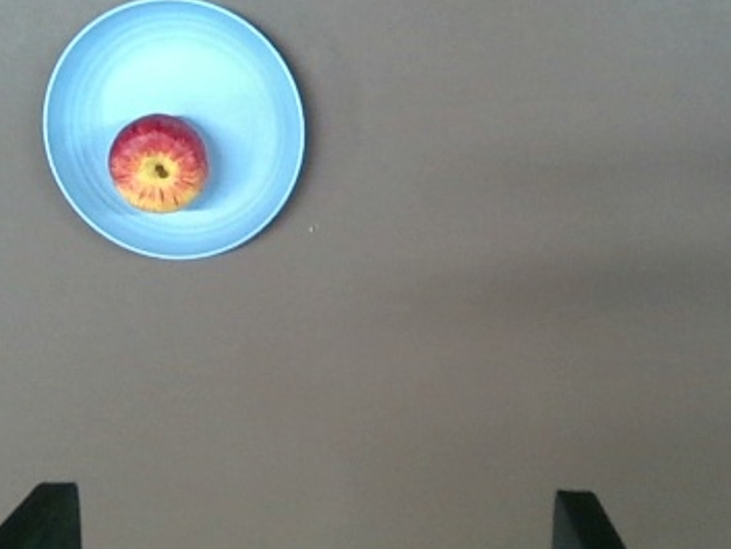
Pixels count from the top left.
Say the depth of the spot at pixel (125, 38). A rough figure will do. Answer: 60 cm.
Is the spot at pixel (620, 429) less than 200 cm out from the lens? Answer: Yes.
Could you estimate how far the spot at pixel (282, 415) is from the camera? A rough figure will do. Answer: 69 cm.
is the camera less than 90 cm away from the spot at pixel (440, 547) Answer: Yes.
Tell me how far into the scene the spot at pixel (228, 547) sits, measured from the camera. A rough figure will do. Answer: 73 cm.
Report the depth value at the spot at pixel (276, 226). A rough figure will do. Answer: 65 cm.
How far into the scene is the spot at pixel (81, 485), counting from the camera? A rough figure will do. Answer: 71 cm.
